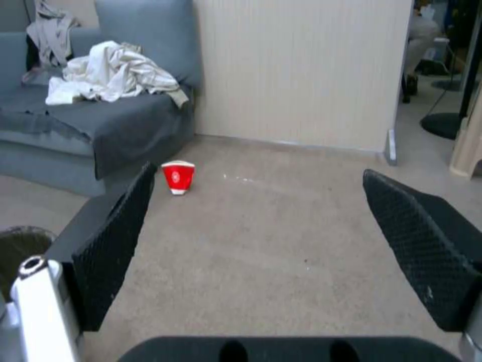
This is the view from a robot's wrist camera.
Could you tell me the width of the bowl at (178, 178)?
13.1 cm
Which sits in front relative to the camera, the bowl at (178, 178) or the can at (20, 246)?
the can
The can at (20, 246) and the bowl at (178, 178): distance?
64.6 cm
